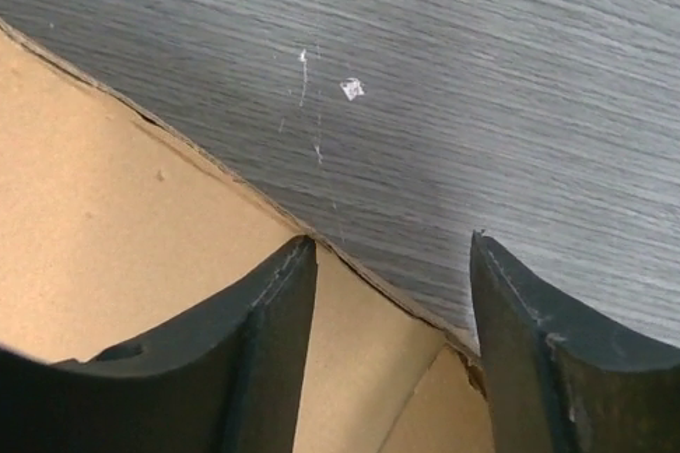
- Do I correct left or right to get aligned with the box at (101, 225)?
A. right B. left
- B. left
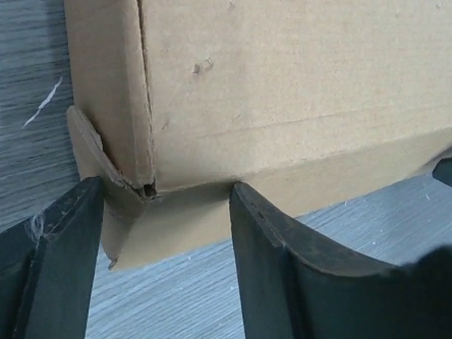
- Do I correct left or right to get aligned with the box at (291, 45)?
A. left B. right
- B. right
